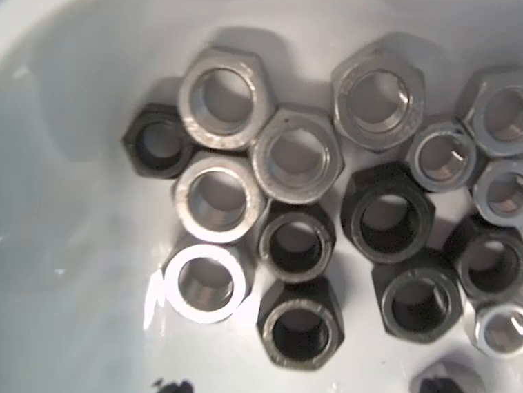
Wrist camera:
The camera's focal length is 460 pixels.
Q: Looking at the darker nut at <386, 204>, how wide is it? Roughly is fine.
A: Approximately 2 cm
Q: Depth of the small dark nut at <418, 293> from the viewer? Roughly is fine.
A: Approximately 14 cm
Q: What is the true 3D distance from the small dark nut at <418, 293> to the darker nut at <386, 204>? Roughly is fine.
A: Approximately 3 cm
